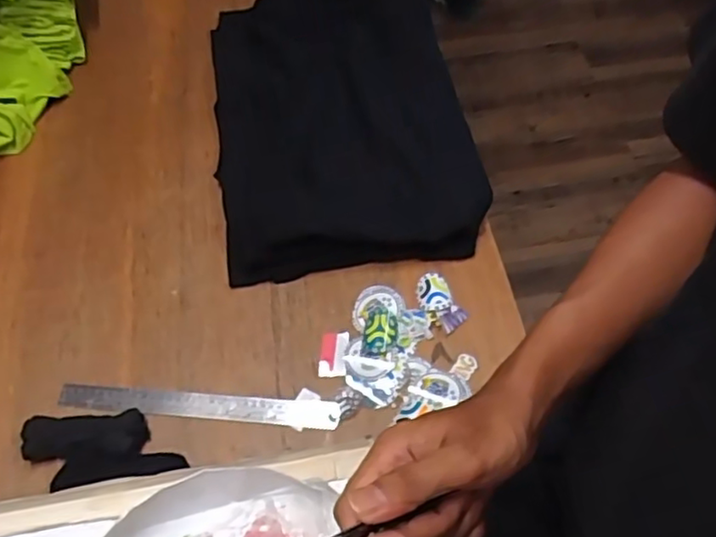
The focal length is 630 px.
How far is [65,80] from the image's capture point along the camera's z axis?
3.228 feet

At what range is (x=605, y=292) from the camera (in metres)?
0.41

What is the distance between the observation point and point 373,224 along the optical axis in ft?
2.61

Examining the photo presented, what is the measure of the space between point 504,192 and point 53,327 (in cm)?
131.0

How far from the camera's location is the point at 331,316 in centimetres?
79.9

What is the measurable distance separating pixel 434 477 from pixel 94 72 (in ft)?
3.06

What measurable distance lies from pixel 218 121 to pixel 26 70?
29.7 centimetres

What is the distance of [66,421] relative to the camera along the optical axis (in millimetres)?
728

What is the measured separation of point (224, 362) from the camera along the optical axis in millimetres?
766

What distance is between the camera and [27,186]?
908 mm

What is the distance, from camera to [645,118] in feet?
6.42

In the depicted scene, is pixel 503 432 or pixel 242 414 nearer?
pixel 503 432

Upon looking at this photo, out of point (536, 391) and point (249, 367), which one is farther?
point (249, 367)

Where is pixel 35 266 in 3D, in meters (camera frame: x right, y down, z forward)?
(-0.425, -0.003, 0.860)

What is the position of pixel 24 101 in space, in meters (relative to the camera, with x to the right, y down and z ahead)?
(-0.497, -0.249, 0.974)

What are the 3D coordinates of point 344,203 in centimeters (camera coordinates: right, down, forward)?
(-1.7, -8.2, 80.1)

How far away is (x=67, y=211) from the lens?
885mm

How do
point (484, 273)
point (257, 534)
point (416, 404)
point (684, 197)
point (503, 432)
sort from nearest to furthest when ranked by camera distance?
point (503, 432) < point (684, 197) < point (257, 534) < point (416, 404) < point (484, 273)

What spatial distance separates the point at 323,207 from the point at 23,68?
1.752ft

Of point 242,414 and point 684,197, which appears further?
point 242,414

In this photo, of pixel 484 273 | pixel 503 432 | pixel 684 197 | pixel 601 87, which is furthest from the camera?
pixel 601 87

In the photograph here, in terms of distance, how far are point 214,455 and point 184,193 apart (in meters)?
0.36

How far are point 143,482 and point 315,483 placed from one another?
0.15m
